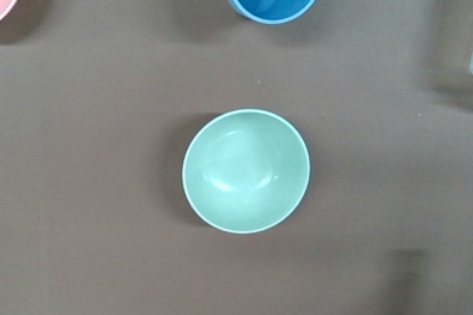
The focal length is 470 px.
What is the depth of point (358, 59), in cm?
50.8
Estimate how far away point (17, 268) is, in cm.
58.1
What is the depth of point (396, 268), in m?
0.592
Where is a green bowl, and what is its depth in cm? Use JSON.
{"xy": [246, 163], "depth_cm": 53.8}
